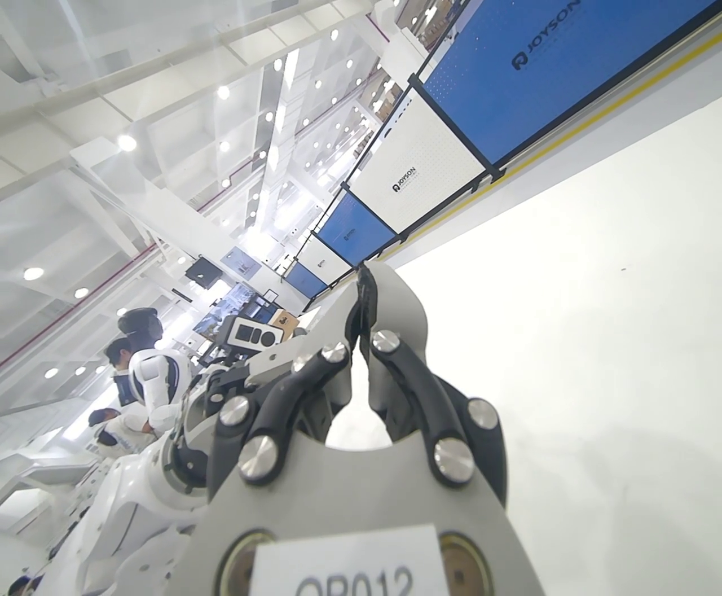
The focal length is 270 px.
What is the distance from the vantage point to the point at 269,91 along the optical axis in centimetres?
646.5

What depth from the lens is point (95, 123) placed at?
397.3 cm

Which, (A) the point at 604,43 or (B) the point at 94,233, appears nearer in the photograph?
(A) the point at 604,43

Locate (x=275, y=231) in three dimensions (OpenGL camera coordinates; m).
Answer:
(-2.590, 1.613, -7.416)

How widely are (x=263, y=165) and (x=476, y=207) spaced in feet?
23.02

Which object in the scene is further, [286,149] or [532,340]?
[286,149]

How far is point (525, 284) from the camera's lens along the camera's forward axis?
1.049 feet

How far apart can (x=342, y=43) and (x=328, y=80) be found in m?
1.09

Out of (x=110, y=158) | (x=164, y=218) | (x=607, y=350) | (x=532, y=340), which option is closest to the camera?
(x=607, y=350)

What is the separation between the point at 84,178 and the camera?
4.16 meters

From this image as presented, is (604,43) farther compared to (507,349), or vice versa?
(604,43)

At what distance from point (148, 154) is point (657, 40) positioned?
712.3cm

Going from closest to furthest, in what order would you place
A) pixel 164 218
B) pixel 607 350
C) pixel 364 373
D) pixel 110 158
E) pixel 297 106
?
pixel 607 350 → pixel 364 373 → pixel 110 158 → pixel 164 218 → pixel 297 106

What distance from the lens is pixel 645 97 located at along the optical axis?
4.574ft

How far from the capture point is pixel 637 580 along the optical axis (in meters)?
0.12

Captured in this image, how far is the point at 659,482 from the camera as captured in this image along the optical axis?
0.14m

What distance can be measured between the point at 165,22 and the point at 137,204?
10.185ft

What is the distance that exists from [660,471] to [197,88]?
22.631 ft

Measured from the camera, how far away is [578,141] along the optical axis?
5.382ft

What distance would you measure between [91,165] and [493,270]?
5928 mm

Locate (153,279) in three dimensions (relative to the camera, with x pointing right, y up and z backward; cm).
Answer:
(-523.3, 19.3, -619.8)

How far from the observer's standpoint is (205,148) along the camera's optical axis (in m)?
5.92

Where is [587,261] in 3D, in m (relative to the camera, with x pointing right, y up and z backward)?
(0.236, 0.027, -0.271)
